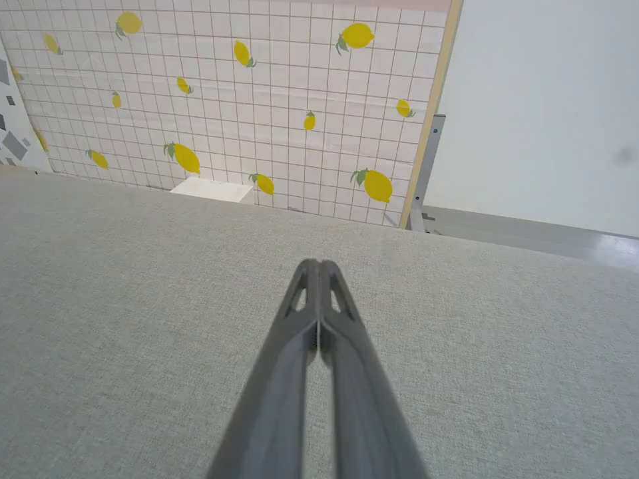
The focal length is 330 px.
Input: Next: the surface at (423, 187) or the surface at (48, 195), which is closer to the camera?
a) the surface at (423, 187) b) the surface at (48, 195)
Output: b
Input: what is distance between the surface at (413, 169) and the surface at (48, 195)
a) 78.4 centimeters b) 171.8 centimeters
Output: a
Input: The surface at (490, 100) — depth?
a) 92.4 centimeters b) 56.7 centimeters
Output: a
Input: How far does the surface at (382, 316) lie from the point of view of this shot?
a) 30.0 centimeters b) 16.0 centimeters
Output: a
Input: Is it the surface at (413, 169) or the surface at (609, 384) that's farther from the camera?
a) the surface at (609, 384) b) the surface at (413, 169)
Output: b
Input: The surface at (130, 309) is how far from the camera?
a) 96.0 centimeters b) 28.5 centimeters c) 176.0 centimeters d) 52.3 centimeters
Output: b
